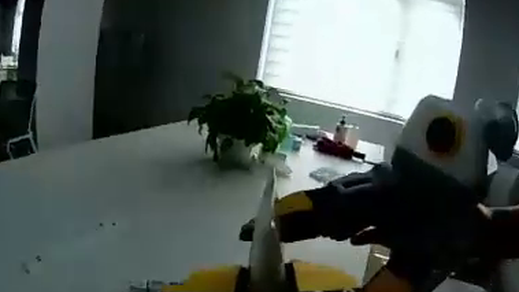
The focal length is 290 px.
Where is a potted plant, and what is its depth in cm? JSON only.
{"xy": [241, 118], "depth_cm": 110.0}
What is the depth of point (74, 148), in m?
1.034
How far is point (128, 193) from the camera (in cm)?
80.2
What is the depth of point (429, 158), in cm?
16.9
